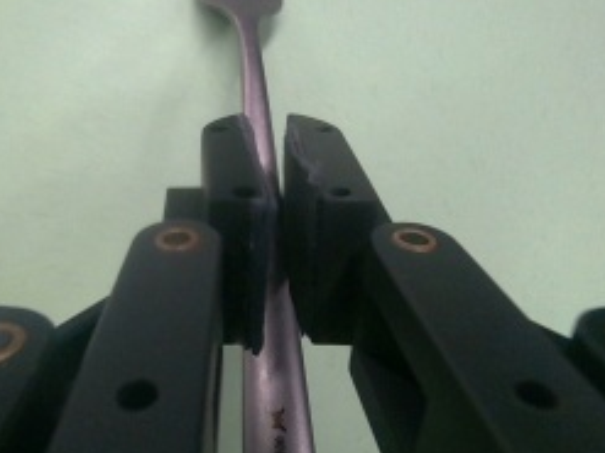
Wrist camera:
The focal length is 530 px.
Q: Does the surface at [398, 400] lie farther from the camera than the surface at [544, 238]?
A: No.
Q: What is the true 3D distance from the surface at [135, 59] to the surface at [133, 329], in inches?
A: 3.7in.
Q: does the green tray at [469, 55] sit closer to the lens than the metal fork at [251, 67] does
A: No.
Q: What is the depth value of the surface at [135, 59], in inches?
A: 5.3in.
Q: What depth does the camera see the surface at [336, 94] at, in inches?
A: 6.0in.
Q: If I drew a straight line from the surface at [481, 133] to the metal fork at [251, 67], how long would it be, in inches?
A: 2.9in.
